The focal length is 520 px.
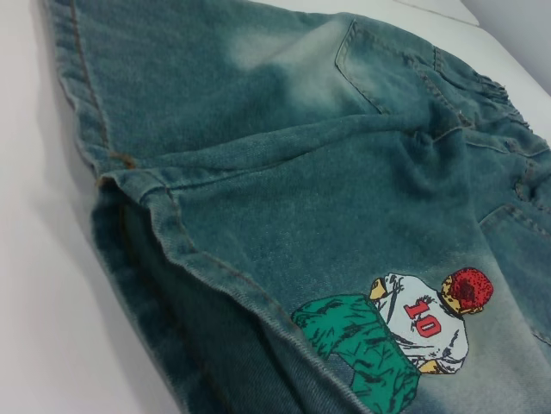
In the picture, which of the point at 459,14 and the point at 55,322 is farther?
the point at 459,14

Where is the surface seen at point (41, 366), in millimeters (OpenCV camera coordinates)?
(-73, 51, 170)

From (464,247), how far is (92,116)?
234 mm

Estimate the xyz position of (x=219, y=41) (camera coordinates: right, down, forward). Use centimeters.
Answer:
(-3.4, -11.4, 35.7)

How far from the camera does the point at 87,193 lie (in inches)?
8.76

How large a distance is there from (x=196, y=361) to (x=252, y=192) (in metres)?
0.095

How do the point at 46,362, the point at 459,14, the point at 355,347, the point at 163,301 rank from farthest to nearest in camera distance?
the point at 459,14, the point at 355,347, the point at 163,301, the point at 46,362

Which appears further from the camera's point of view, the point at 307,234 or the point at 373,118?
the point at 373,118

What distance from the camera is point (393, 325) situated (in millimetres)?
270

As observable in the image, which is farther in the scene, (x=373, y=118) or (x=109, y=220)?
(x=373, y=118)

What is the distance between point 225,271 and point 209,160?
61 mm

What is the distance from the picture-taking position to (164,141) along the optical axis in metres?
0.259

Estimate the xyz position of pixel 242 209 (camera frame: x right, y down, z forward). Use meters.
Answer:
(-0.014, 0.000, 0.259)

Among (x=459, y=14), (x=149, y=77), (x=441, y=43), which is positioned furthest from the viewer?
(x=459, y=14)

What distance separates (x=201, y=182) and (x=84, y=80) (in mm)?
79

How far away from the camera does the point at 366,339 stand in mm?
254

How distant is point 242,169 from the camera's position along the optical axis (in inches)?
10.36

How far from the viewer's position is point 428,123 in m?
0.374

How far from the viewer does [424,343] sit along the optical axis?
275 millimetres

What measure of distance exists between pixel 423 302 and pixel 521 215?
193mm

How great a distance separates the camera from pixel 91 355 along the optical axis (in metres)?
0.181

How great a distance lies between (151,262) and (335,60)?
0.279 meters

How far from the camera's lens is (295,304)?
0.798 feet
